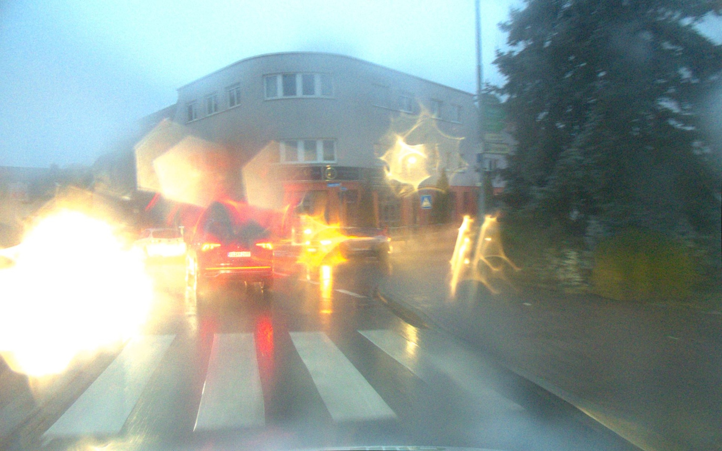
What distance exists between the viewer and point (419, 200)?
36.0 metres

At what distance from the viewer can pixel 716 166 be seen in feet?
44.6

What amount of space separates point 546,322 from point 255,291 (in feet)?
22.2

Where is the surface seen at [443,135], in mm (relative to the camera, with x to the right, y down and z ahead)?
(5530, -5973, 43947)

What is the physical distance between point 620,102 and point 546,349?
330 inches

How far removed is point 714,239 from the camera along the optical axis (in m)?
14.1

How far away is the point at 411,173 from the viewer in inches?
1592

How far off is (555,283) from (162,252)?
1779 cm

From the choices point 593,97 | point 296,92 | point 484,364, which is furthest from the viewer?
point 296,92

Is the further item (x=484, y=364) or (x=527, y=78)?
(x=527, y=78)

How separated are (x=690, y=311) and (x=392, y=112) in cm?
3100

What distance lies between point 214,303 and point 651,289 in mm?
8520

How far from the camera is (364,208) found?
34.7 meters

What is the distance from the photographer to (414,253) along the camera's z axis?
36.9m

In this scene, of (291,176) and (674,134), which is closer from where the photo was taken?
(674,134)

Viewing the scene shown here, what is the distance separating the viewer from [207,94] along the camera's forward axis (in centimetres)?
3909

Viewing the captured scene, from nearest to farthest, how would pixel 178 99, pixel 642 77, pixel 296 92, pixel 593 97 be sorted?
pixel 642 77
pixel 593 97
pixel 296 92
pixel 178 99

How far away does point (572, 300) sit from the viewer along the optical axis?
34.3 feet

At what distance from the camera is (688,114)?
17.8 m

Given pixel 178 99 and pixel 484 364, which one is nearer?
pixel 484 364

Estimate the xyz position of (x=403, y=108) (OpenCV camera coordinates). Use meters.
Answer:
(2.42, -7.13, 40.20)

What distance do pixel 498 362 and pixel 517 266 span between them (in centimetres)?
1006

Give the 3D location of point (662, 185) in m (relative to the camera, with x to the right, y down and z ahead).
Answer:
(6.66, -0.77, 13.68)
